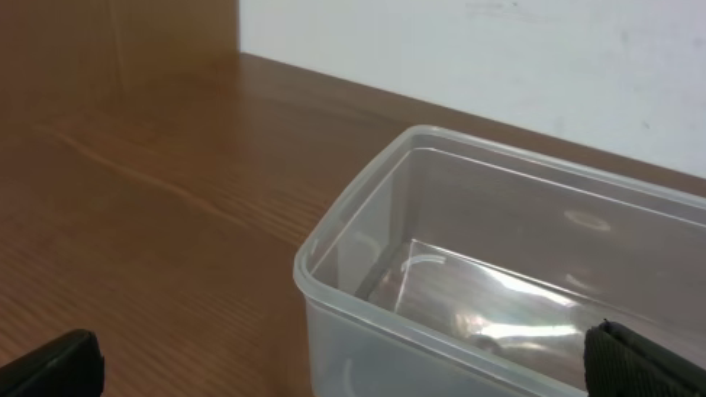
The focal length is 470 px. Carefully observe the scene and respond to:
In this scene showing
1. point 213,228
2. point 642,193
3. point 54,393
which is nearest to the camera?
point 54,393

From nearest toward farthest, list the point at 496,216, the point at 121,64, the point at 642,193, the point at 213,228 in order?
1. the point at 642,193
2. the point at 496,216
3. the point at 213,228
4. the point at 121,64

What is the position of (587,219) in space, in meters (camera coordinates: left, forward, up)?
(-0.161, 0.321, -0.014)

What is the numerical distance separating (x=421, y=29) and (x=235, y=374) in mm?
474

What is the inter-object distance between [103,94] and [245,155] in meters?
0.231

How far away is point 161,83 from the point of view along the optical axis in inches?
24.92

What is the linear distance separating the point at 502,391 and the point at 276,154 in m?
0.351

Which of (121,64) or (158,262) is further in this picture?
(121,64)

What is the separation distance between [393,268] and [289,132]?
24.1 centimetres

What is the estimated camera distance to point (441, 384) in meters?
0.217

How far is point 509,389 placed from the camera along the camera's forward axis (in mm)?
200

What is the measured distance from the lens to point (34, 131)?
504 millimetres

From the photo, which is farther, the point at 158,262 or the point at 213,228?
the point at 213,228

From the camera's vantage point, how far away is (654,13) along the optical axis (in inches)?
18.52

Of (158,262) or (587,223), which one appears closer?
(587,223)

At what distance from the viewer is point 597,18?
1.629ft

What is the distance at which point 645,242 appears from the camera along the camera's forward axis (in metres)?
0.312

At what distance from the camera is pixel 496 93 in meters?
0.588

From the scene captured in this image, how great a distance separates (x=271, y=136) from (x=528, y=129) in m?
0.320

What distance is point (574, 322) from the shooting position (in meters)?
0.332

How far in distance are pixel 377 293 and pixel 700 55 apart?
0.421 metres

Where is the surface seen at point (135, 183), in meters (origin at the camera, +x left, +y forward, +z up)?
(0.200, 0.434, 0.014)

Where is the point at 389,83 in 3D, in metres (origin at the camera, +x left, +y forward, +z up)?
(-0.051, 0.651, 0.161)
